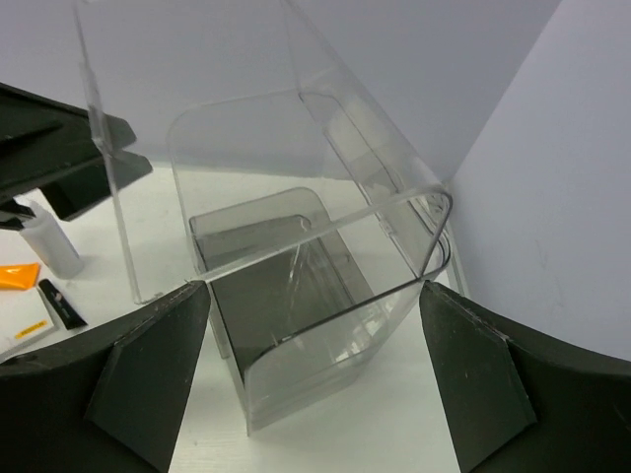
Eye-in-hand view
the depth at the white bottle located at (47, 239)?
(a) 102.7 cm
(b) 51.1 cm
(b)
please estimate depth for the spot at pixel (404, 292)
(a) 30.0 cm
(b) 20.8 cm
(a)
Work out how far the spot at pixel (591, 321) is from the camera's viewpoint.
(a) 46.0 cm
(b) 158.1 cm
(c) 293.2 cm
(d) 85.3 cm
(a)
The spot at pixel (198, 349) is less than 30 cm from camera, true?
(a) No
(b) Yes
(b)
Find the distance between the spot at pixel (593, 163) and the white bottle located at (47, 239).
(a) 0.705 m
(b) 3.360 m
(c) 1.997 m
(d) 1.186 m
(a)
